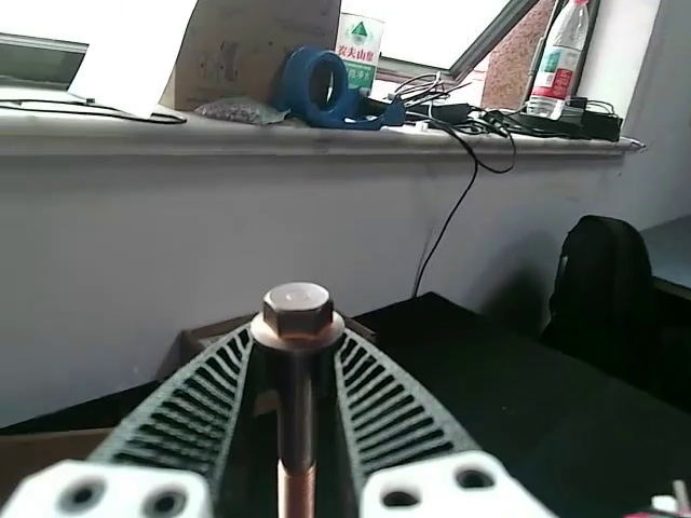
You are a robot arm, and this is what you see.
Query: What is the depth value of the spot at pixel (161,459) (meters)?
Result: 0.087
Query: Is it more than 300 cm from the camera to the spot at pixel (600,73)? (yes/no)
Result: No.
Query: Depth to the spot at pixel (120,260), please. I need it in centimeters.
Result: 58.7
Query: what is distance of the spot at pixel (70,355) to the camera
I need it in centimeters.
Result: 58.1
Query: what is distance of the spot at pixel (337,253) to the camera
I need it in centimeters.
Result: 82.4
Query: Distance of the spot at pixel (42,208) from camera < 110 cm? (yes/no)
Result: Yes.
